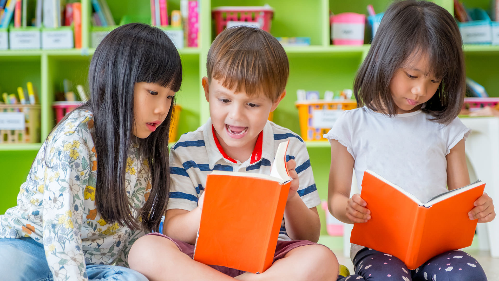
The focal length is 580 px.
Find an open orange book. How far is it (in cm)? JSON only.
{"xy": [414, 221], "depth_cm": 97.9}
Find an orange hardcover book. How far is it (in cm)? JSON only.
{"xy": [243, 216], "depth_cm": 93.2}
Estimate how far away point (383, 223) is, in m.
1.05
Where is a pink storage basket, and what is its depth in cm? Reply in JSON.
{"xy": [242, 16], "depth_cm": 183.4}
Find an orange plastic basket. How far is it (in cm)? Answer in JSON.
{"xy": [309, 113], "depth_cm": 182.6}
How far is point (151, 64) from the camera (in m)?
1.06
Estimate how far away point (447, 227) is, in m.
1.02
